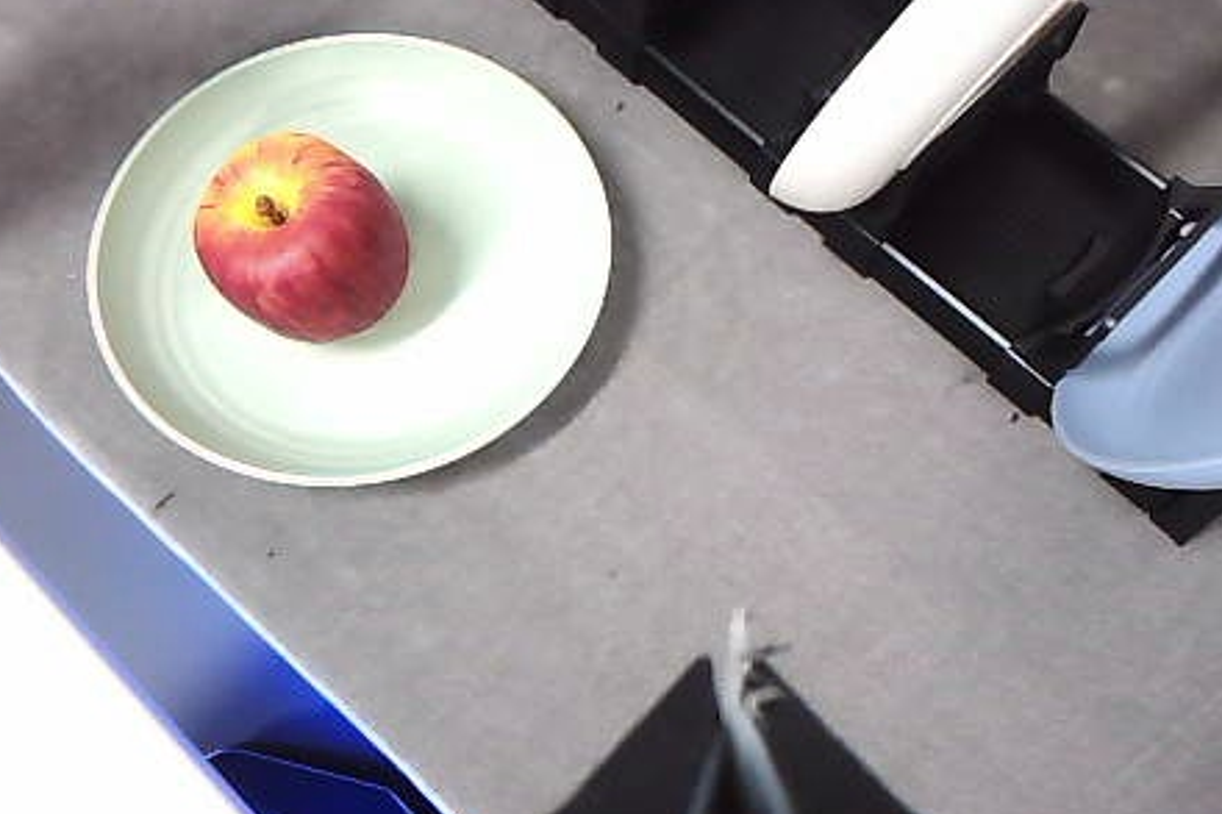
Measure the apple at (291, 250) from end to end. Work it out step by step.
Actual span ~ 6.8 cm
Edge pixels: (235, 307), (369, 173)
Span in pixels = sqrt((369 - 235)**2 + (307 - 173)**2) = 190 px
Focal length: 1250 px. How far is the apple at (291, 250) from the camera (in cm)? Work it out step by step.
Distance from the camera = focal length * actual span / span in pixels = 1250 * 6.8 / 190 = 44.7 cm
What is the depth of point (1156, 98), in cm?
55.9
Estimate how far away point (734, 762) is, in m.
0.111
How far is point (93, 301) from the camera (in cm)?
47.9
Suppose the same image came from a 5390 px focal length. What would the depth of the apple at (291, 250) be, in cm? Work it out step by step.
Distance from the camera = focal length * actual span / span in pixels = 5390 * 6.8 / 190 = 192.9 cm
